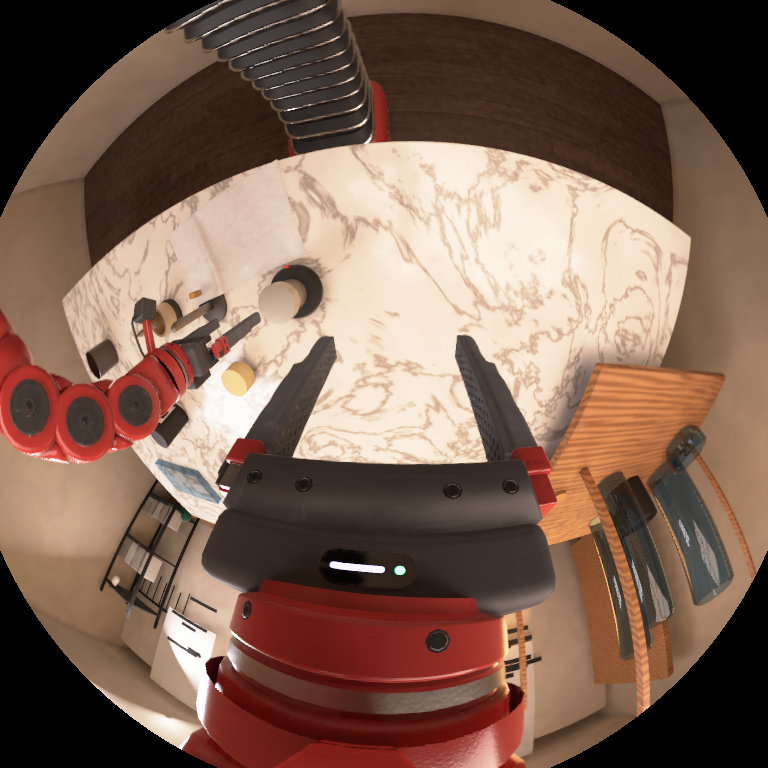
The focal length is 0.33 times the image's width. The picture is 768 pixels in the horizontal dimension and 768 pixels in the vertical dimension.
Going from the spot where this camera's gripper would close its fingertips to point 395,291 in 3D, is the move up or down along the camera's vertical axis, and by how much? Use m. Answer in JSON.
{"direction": "up", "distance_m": 0.199}

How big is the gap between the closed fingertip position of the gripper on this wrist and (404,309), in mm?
473

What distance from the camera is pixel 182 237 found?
0.494 metres

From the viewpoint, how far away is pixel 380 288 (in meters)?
0.583

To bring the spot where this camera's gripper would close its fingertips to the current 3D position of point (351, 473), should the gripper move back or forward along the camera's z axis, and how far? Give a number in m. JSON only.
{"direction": "back", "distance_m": 0.105}

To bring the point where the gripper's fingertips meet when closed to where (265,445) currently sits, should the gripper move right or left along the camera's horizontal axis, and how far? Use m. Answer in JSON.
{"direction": "left", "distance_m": 0.051}

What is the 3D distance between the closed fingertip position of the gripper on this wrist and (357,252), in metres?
0.471

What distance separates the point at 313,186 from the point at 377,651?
2.202 ft

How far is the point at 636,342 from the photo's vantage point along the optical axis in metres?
0.562

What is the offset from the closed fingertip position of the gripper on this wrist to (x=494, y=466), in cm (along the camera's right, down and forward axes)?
(2.2, 4.7, -10.6)

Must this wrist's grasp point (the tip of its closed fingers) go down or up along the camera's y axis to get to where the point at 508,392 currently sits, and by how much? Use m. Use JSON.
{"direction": "down", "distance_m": 0.029}

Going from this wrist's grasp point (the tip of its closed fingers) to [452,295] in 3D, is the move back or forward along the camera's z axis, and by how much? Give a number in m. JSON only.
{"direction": "forward", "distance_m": 0.412}

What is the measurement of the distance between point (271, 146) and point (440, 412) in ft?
5.209

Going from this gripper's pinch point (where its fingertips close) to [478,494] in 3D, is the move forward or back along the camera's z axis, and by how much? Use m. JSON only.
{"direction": "back", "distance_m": 0.113}

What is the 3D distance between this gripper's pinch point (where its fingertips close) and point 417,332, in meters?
0.494

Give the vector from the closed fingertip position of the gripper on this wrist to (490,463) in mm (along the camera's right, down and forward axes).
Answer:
(21, 47, -105)

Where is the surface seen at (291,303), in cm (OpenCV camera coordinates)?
(-19.4, -16.9, 48.7)

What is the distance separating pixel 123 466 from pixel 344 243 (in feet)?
11.056

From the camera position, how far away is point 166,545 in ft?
6.039

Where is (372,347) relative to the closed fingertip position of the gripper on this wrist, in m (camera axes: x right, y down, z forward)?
(-0.038, -0.073, 0.509)
